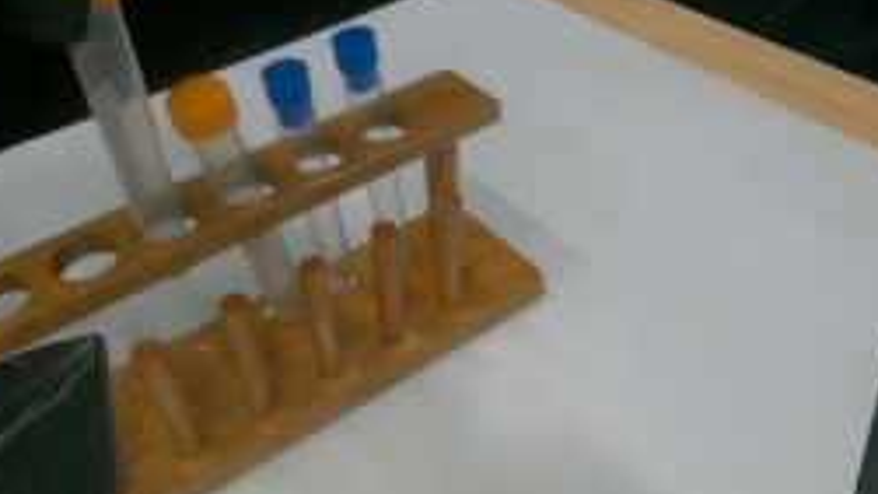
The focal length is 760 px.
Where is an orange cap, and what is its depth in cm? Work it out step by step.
Position in the image: (201, 103)
Endpoints: (191, 77), (210, 133)
Apparent span = √((210 - 191)² + (133 - 77)²) = 59 px
Physical span ≈ 2.0 cm
Depth = focal length × physical span / apparent span = 760 × 2.0 / 59 = 25.8 cm
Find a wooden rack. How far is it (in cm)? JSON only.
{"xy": [225, 390], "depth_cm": 29.8}
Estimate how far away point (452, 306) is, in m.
0.320
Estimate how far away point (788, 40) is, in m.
1.419
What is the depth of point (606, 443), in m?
0.289
